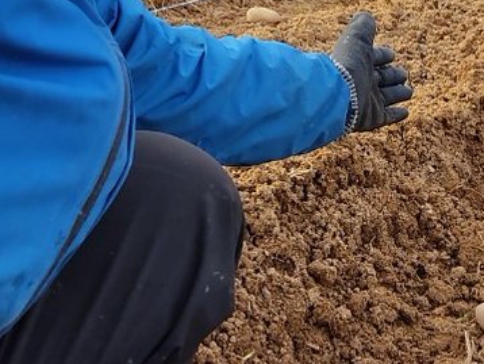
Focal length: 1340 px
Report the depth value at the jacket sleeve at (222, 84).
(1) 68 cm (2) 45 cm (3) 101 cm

3

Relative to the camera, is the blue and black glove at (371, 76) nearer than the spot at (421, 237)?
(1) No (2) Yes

2

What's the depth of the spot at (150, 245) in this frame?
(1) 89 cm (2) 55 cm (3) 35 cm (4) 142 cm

1

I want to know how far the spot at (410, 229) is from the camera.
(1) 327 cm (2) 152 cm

2

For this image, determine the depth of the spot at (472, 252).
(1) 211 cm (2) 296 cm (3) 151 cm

3

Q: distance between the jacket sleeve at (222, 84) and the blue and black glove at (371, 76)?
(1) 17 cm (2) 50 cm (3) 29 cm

1

